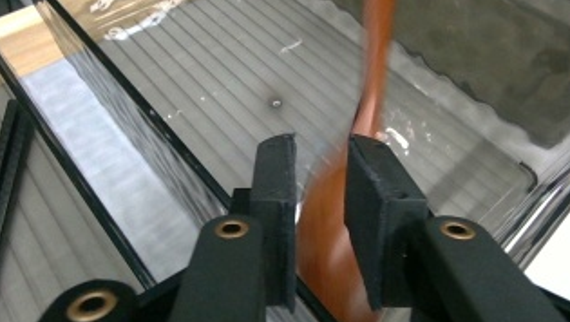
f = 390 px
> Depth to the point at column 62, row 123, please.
21.3 cm
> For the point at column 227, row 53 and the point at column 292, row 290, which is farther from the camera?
the point at column 227, row 53
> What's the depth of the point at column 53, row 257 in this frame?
17.4 cm
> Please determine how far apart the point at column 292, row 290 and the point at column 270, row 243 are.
1.0 cm
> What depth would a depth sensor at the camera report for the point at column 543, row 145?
21.2 cm
